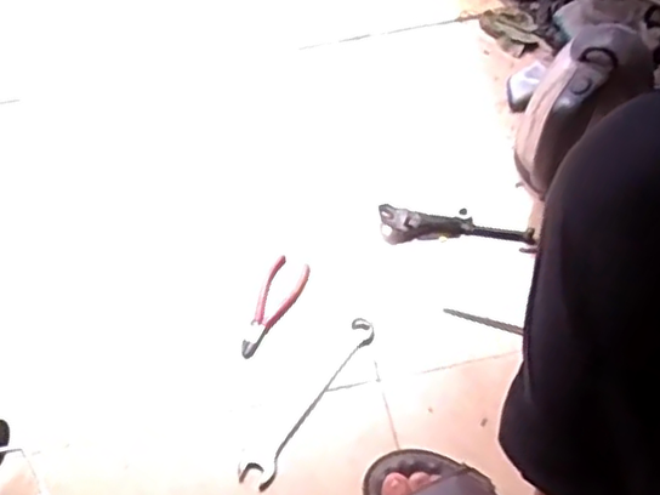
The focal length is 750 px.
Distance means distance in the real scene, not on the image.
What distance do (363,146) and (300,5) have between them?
38.9cm

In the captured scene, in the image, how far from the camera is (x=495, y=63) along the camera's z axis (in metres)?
1.199

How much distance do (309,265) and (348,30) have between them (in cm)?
48.9

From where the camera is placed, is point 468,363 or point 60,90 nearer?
point 468,363

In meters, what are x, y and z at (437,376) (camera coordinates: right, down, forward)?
(0.127, 0.153, 0.897)

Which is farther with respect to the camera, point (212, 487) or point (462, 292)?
point (462, 292)

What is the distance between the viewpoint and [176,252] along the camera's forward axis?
38.68 inches

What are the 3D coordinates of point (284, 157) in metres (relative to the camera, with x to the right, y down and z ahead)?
(-0.064, -0.128, 1.065)

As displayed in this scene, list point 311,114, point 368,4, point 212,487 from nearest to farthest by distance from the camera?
point 212,487 < point 311,114 < point 368,4

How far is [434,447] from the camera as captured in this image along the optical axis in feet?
2.818

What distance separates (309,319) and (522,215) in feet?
1.072

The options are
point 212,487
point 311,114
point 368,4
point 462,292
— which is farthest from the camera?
point 368,4

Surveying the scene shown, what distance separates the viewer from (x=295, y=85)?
1.205 m

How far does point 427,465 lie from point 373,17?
77.8cm

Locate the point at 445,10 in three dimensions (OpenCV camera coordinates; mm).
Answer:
(195, -400, 1277)

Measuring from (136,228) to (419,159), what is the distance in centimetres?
40.5

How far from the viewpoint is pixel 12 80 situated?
1.260 meters

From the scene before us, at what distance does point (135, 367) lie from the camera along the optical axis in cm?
92.9

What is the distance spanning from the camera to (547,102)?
958 mm

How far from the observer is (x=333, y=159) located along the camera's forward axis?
1.064m

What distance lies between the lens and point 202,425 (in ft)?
2.896

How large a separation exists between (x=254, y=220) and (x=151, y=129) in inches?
9.92

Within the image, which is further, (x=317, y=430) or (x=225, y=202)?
(x=225, y=202)
